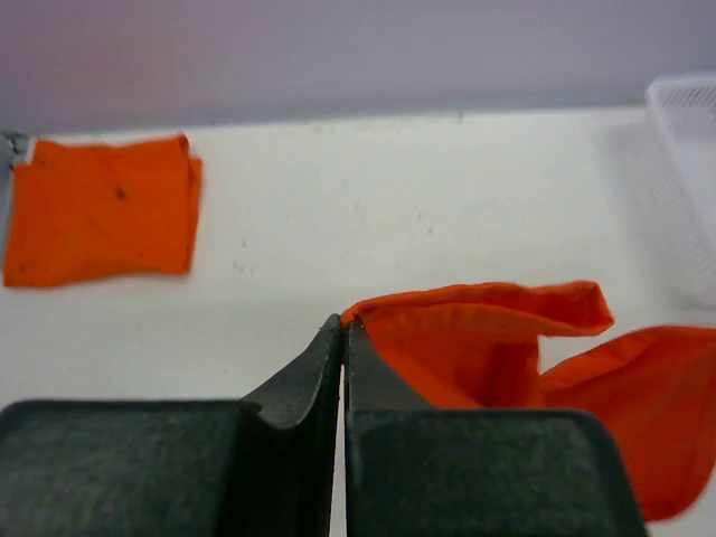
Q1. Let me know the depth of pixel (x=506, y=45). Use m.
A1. 0.621m

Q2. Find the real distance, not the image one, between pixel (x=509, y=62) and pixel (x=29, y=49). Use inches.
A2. 25.4in

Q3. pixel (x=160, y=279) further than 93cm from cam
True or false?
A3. false

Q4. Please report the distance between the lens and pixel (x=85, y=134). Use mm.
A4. 653mm

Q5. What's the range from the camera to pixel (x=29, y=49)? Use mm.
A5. 538mm

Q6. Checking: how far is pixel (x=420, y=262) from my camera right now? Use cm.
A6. 59.7cm

